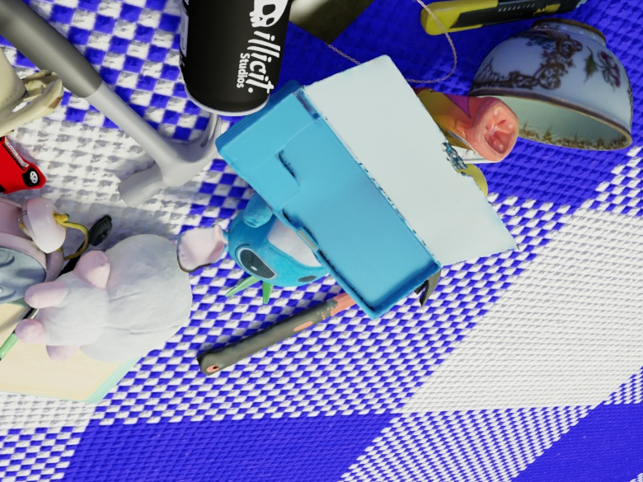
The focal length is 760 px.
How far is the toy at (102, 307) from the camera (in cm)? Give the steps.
Edge pixels: (17, 339), (179, 265)
True span across the line of sight ≈ 17.2 cm
Span in the image = √((179 − 17)² + (339 − 265)²) = 178 px
Distance from the camera = focal length × true span ÷ span in the image = 760 × 17.2 ÷ 178 = 73.4 cm
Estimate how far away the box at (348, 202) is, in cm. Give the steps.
Edge pixels: (288, 84), (425, 283)
True span across the line of sight ≈ 21.7 cm
Span in the image = √((425 − 288)² + (283 − 84)²) = 242 px
Distance from the camera = focal length × true span ÷ span in the image = 760 × 21.7 ÷ 242 = 68.1 cm
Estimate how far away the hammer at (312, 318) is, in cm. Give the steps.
Edge pixels: (197, 358), (439, 280)
True span across the line of sight ≈ 31.9 cm
Span in the image = √((439 − 197)² + (358 − 280)²) = 254 px
Distance from the camera = focal length × true span ÷ span in the image = 760 × 31.9 ÷ 254 = 95.4 cm
